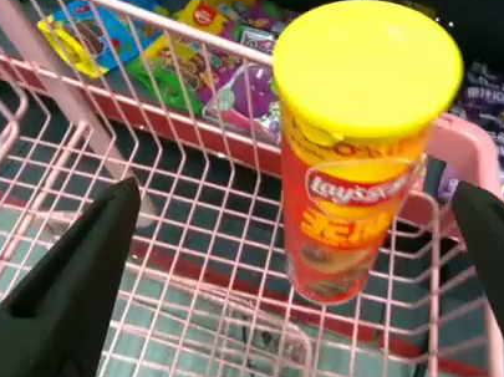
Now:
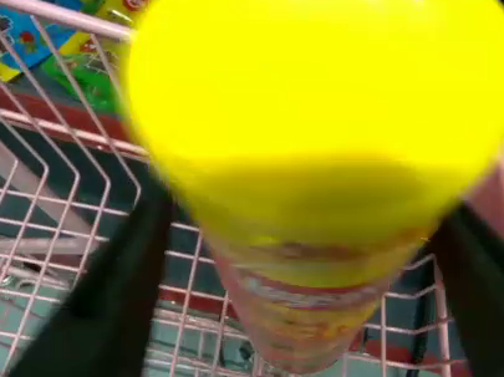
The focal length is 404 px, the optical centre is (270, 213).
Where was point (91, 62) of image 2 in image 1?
[166, 65]
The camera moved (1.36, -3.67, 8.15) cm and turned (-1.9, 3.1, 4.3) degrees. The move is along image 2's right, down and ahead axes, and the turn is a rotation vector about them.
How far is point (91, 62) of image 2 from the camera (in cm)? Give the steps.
In image 1: (166, 65)
Lens distortion: small
Corrected for the turn = (166, 65) rotated by (1.9, -3.1, -4.3) degrees = (129, 56)
Shift in x = 129 − 91 = 38 px
Pixels from centre = 129 − 270 = -141 px
Depth = (focal length × move right − pixels from centre × move ahead) ÷ shift = (404 × 1.36 − (-141) × 8.15) ÷ 38 = (549.44 − (-1149.15)) ÷ 38 = 1698.59 ÷ 38 = 44.7 cm
